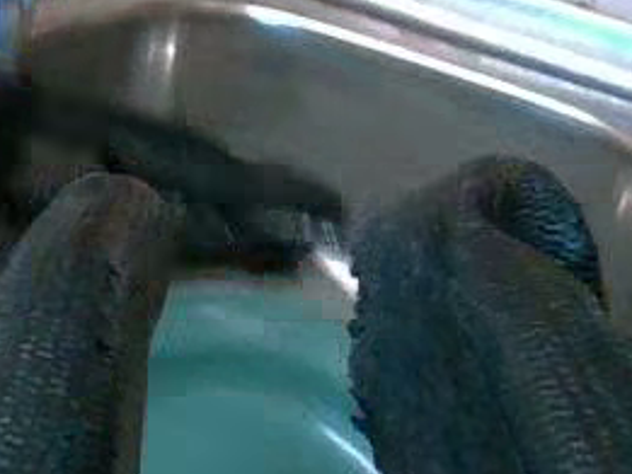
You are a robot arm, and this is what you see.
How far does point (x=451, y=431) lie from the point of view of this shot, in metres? Close to 0.077 metres.
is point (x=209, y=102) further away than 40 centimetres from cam yes
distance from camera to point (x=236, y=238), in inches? 8.3 inches or so.
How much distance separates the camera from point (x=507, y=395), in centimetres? The camera is 7.1 centimetres from point (x=507, y=395).
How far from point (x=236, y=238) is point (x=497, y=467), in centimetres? approx 14.5 centimetres
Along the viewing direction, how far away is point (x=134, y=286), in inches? About 3.2 inches.
